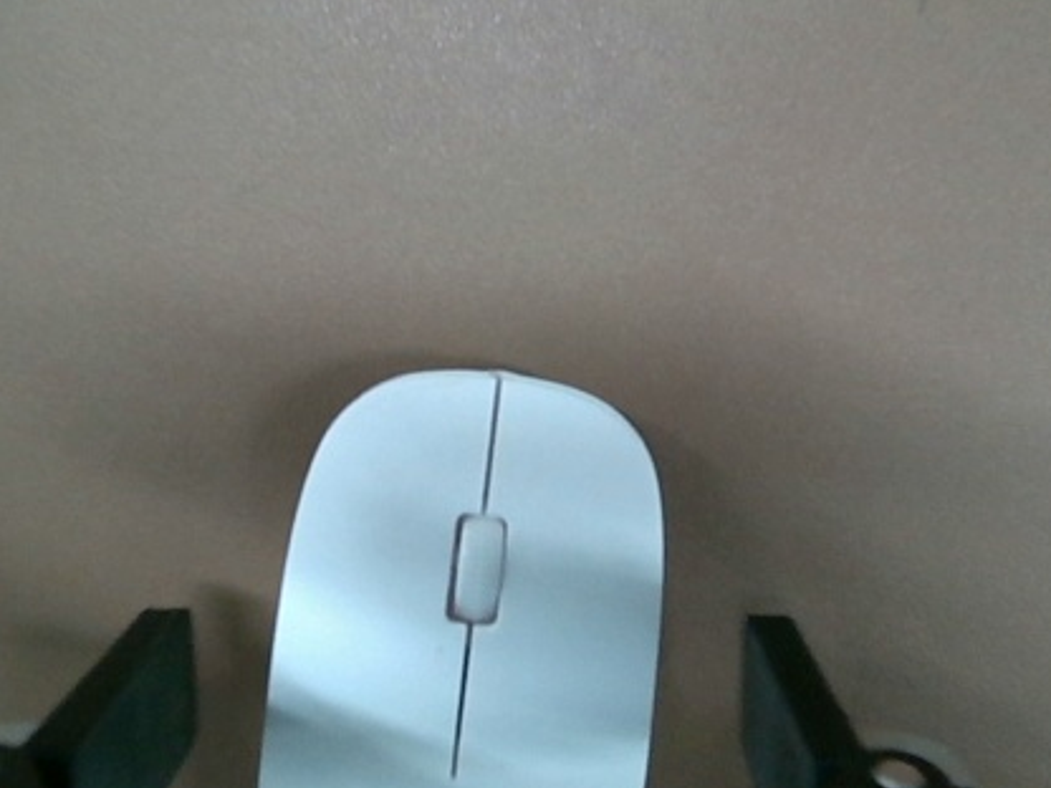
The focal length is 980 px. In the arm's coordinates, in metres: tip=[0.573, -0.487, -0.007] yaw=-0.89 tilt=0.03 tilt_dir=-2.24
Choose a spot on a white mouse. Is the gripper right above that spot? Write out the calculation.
White mouse: at (466, 642)
Spot straight below the gripper: (469, 641)
Offset right in the picture: about 0.001 m
Offset up in the picture: about 0.011 m
Picture right, in the arm's axes = (cos(yaw), sin(yaw)) = (cos(-0.89), sin(-0.89)) = (0.629, -0.777)
Picture up, in the arm's axes = (-sin(yaw), cos(yaw)) = (0.777, 0.629)
Move = offset right * picture right + offset up * picture up = 0.001 * (0.629, -0.777) + 0.011 * (0.777, 0.629) = (0.009, 0.006) m
New position = tip + move = (0.573, -0.487) + (0.009, 0.006) = (0.582, -0.481) m
Length of the move = sqrt(0.009^2 + 0.006^2) = 0.011 m
Lined up (within 0.02 m)? 0.011 < 0.02, so yes
